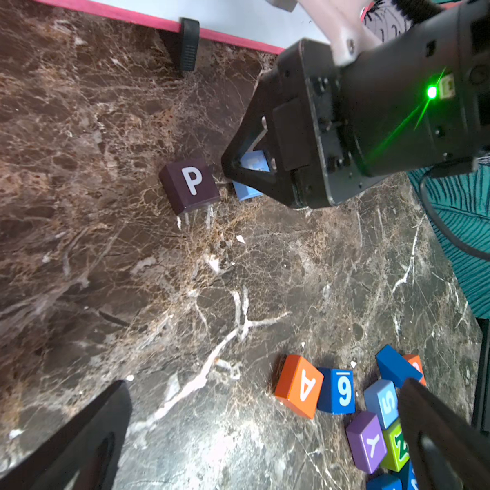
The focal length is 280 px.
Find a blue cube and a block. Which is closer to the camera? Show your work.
Blue cube: pixel (396, 370), depth ≈ 27.3 cm
Block: pixel (298, 388), depth ≈ 19.3 cm
Comparison: 19.3 < 27.3
Closer: block
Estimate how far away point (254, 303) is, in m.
0.206
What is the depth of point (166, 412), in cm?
15.2
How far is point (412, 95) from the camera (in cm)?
10.2
